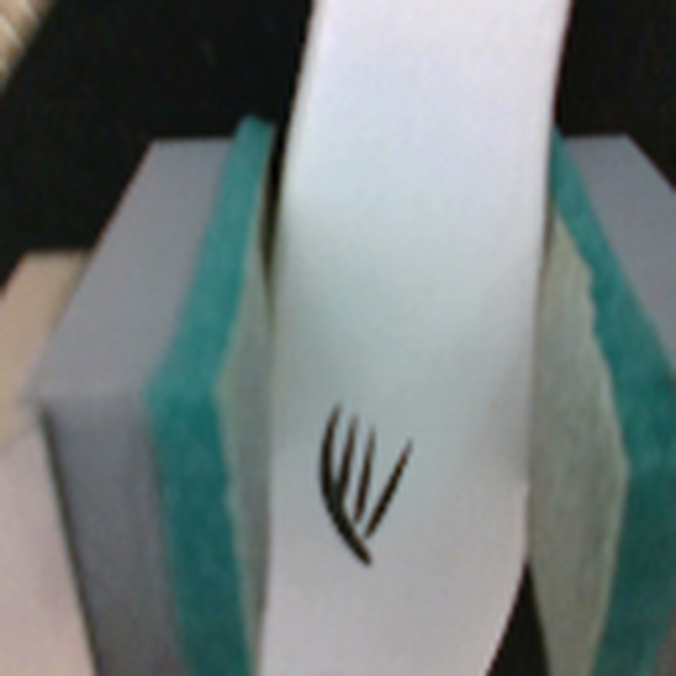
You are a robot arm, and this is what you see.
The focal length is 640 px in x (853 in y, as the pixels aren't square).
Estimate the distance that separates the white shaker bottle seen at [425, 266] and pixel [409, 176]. 0.8cm.
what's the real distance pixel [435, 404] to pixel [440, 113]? 2.6cm.
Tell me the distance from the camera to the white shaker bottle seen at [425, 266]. 7.5cm.
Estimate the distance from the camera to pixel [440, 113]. 7.1cm.
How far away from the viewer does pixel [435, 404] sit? 7.9cm.
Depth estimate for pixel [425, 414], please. 7.9cm.
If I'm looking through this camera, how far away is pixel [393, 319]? 7.6cm.
